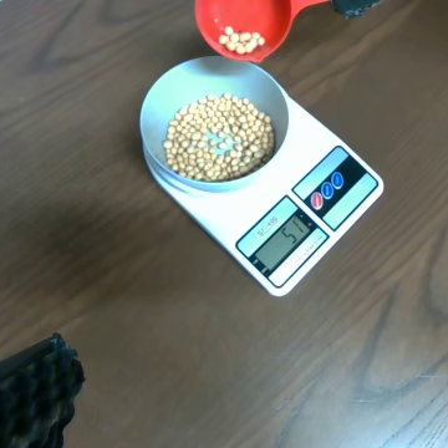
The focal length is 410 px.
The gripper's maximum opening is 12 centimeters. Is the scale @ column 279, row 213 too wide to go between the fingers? Yes
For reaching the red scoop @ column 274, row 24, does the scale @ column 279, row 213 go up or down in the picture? Up
